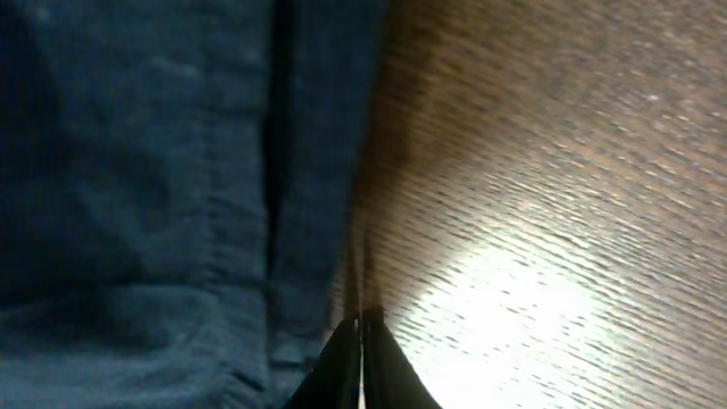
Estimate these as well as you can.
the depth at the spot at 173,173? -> 3.2 inches
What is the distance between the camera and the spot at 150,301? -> 3.8 inches
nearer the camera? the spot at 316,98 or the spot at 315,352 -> the spot at 316,98
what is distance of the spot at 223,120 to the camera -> 3.0 inches
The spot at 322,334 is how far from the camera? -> 3.8 inches
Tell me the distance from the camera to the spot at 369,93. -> 2.8 inches
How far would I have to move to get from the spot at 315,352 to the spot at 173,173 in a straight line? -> 2.3 inches
